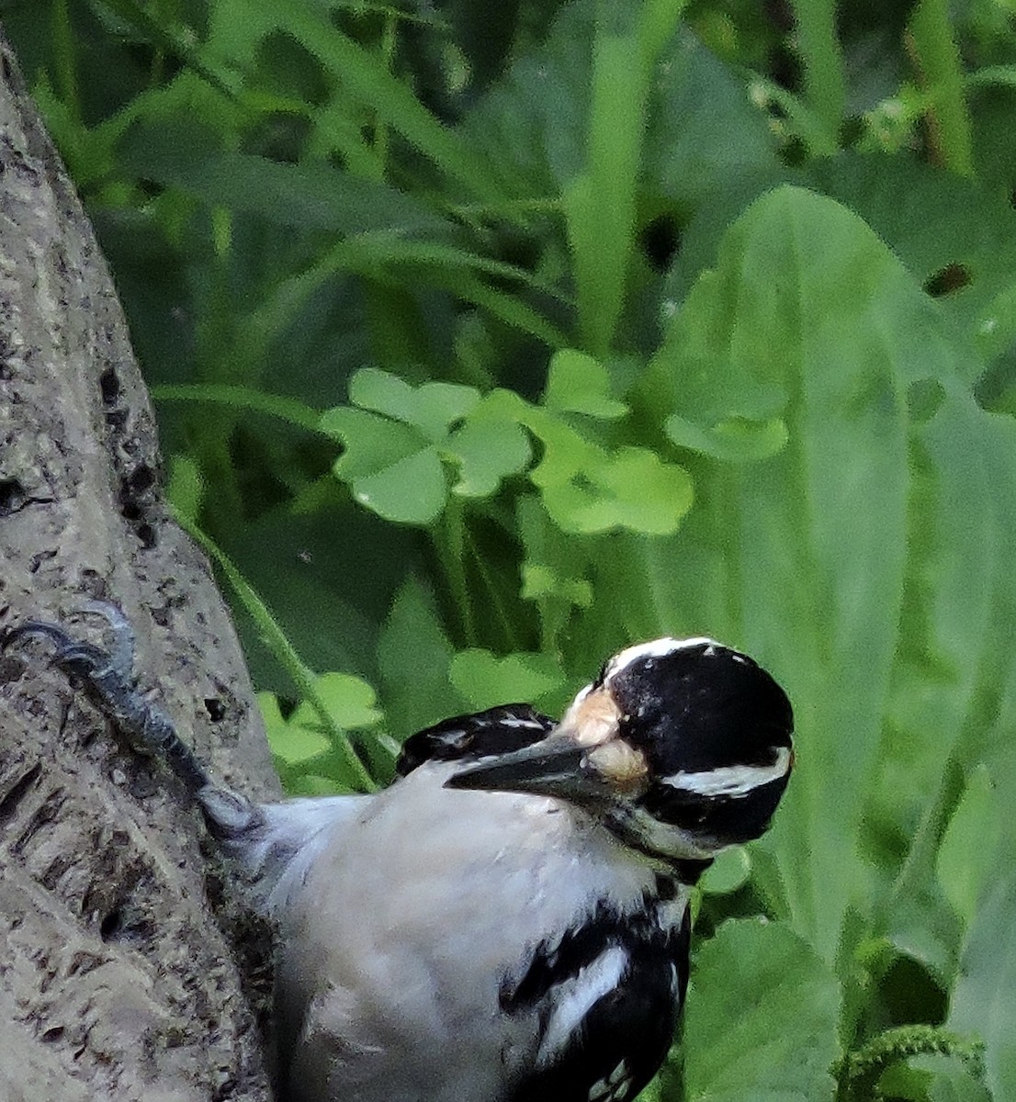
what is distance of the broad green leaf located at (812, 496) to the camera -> The estimated depth of the broad green leaf located at (812, 496) from the camera is 36.9cm.
